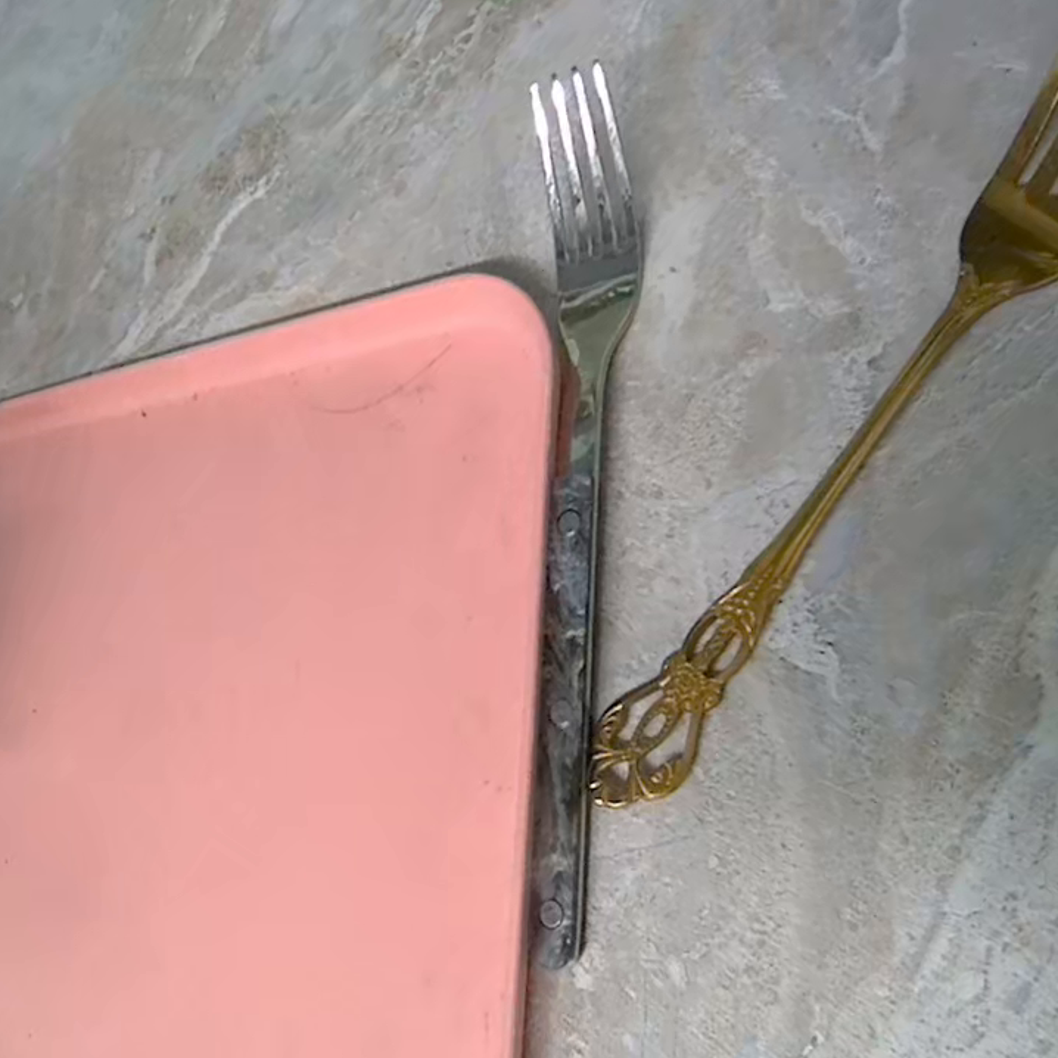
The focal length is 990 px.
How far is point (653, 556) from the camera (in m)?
0.241
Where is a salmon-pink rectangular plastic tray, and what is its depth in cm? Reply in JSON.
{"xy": [199, 718], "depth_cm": 30.7}
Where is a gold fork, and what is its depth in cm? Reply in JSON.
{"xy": [1054, 195], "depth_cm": 20.5}
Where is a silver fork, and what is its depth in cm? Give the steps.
Pixel: (582, 158)
Opposite edges: (587, 67), (588, 828)
Size in the image = √((588 − 587)² + (828 − 67)²) = 761 px
Real size ≈ 18.8 cm
Distance from the camera = focal length × real size ÷ size in the image = 990 × 18.8 ÷ 761 = 24.5 cm
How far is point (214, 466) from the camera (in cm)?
31.5
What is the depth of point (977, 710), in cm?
20.3
